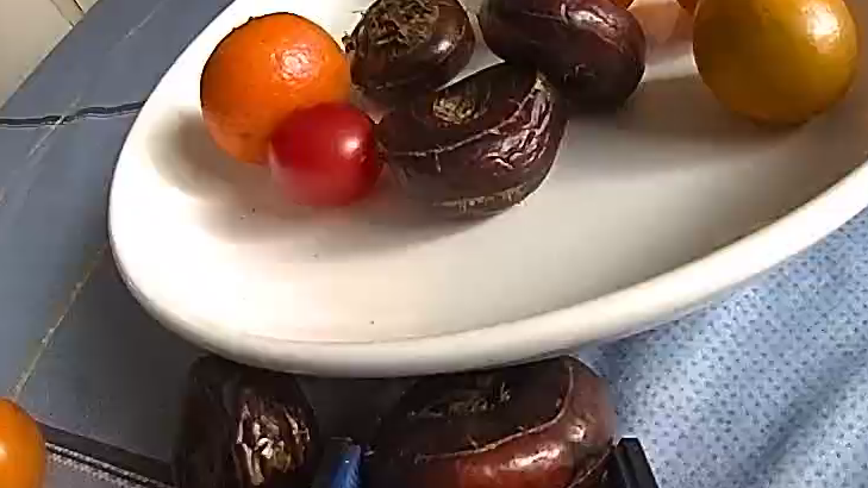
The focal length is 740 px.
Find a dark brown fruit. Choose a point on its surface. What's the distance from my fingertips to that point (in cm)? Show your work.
Where the fingertips would meet: pixel (494, 476), depth ≈ 12.9 cm
Dark brown fruit: pixel (473, 449), depth ≈ 11.0 cm
Ahead = object depth - fingertip depth = 11.0 - 12.9 = -1.9 cm
Right of the fingertips ≈ -0.3 cm
Down from the fingertips ≈ -1.0 cm
Distance = √(ahead² + right² + down²) = √((-1.9)² + (-0.3)² + (-1.0)²) = 2.2 cm
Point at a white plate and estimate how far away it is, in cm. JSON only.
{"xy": [672, 201], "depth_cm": 15.4}
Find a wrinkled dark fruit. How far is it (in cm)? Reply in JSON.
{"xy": [559, 30], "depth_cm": 15.7}
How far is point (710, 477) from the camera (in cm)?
12.4
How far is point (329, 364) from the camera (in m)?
0.119
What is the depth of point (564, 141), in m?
0.181
